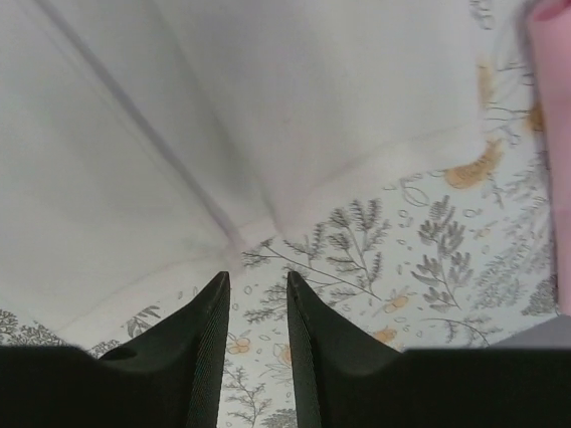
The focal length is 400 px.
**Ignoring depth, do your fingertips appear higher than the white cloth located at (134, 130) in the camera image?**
no

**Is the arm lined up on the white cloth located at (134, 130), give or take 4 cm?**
no

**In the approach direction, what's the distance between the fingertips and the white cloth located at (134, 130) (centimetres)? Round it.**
4 cm

